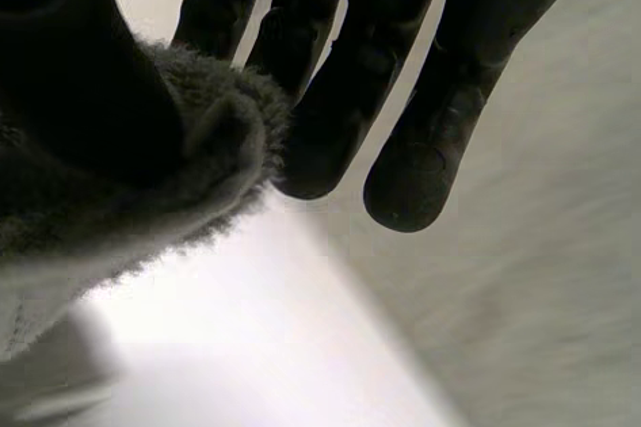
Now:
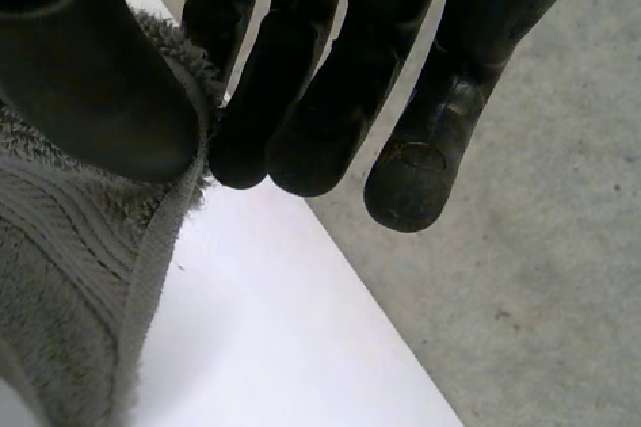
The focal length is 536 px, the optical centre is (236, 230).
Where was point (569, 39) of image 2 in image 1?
out of view
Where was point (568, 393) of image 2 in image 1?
out of view
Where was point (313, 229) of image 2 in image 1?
out of view
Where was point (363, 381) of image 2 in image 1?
out of view
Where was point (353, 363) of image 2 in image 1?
out of view
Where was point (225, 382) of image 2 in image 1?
out of view
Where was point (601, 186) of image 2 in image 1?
out of view
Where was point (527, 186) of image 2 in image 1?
out of view
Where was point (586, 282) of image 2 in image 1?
out of view
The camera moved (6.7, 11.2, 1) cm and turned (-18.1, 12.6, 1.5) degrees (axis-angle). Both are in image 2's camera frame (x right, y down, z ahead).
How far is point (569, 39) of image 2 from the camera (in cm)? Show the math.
In image 1: out of view, so can't triangulate
Depth ≈ 50.0 cm
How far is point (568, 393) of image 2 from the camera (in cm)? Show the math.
In image 1: out of view, so can't triangulate
Depth ≈ 55.0 cm
